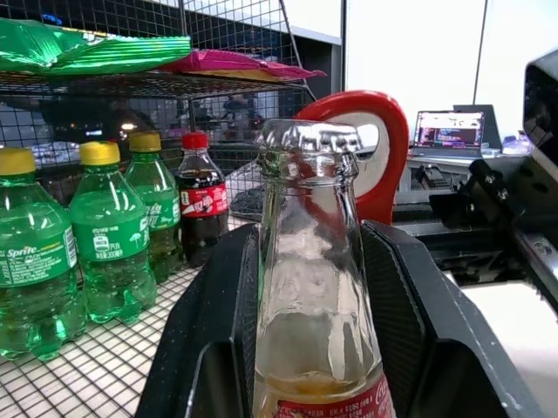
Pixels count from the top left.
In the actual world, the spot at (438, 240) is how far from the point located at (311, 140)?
~0.087 m

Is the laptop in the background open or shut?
Open

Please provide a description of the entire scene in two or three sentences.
A black gripper is positioned around a clear glass bottle with a red label, and a red, rounded object stands behind it. To the left, three green Sprite bottles and a dark cola bottle stand on a white surface with a grid pattern, beneath a wire shelf holding green and pink packages. A laptop and dark mechanical equipment are visible in the background on the right.

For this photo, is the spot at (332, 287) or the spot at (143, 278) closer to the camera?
The spot at (332, 287)

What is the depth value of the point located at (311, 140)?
~0.086 m

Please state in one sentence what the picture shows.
The picture shows a black gripper around a clear glass bottle, with several soft drink bottles and a wire shelf of packages to the left.

